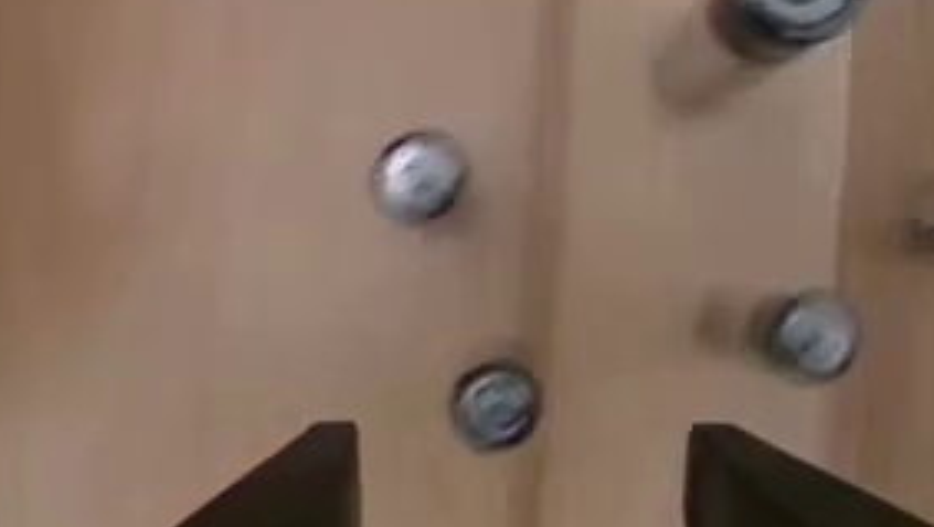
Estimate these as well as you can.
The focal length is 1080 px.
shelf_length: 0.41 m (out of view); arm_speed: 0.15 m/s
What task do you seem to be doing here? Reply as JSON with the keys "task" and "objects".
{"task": "reaching towards small upright cylinders, perhaps to pick one up", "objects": "metal-topped cylinders"}
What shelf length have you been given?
0.41 m
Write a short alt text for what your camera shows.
A blurry view from above of small metal-topped cylinders standing on a wooden surface, with dark gripper fingers at the bottom.
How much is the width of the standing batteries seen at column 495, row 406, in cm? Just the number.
1.4
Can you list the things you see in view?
Upright metal-topped cylinders, a wooden surface, dark gripper fingers
